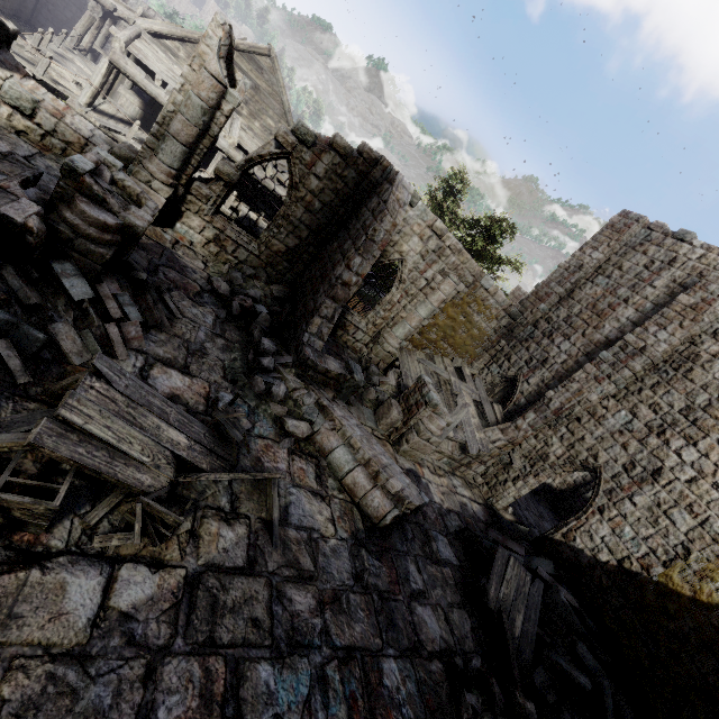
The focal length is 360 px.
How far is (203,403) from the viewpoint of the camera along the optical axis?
7191mm

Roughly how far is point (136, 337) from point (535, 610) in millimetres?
11412

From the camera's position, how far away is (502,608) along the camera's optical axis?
8.45m

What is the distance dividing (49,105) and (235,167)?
15.3ft

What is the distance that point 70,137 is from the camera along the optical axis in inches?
379

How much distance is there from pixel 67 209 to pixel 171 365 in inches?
122

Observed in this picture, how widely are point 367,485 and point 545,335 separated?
39.3 ft

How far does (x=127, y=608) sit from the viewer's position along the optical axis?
4.13 m

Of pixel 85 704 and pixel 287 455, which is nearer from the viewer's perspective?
pixel 85 704

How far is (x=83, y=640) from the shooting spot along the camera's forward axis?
12.1 feet

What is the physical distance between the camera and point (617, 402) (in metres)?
12.7

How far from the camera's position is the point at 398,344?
612 inches

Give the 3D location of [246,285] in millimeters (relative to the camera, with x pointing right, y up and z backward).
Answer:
(-3599, 2346, -11461)

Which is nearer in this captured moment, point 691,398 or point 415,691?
point 415,691

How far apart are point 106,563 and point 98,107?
1758 centimetres

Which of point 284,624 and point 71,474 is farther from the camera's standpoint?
point 284,624

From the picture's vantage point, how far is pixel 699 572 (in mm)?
9469

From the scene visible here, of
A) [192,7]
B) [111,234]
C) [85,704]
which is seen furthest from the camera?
[192,7]

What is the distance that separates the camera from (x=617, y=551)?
10.9 metres

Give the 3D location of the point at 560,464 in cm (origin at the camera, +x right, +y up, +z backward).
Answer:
(731, -383, -1310)

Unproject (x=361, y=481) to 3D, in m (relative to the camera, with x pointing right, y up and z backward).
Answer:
(0.04, -2.79, -8.23)

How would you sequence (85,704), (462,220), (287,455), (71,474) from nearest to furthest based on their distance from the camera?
1. (85,704)
2. (71,474)
3. (287,455)
4. (462,220)

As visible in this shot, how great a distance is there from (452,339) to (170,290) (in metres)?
11.9
